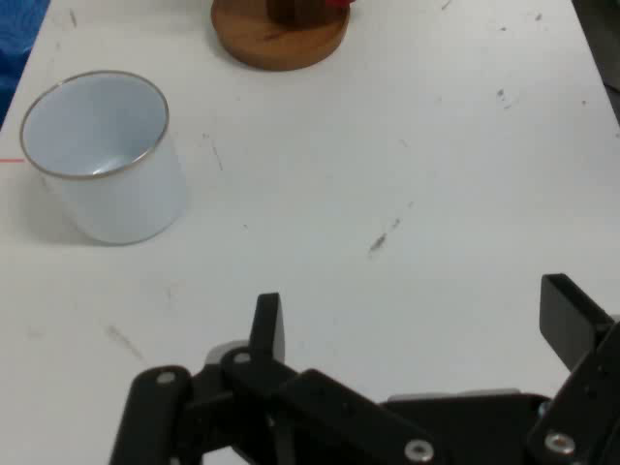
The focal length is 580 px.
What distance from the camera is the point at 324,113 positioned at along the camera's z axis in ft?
1.873

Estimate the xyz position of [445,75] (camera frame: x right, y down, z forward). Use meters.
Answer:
(0.138, -0.161, 0.603)

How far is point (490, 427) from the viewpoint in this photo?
0.351 feet

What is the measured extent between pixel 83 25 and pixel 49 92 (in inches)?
8.81

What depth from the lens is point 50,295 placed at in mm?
459

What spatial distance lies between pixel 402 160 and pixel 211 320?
0.748 feet

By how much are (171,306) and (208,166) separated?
0.142 metres

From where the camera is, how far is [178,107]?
573 millimetres

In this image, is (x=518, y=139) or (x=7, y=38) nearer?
(x=518, y=139)

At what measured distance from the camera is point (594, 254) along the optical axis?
19.25 inches

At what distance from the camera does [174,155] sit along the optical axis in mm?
463

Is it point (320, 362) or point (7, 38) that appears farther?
point (7, 38)

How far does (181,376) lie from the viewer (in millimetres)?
129

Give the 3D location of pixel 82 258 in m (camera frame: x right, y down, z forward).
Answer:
(-0.185, 0.021, 0.479)

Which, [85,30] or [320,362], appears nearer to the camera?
[320,362]

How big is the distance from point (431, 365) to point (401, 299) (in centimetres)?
5.6

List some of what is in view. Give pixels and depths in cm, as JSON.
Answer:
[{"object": "mug", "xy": [105, 160], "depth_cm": 52.0}]

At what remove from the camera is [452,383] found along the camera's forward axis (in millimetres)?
427
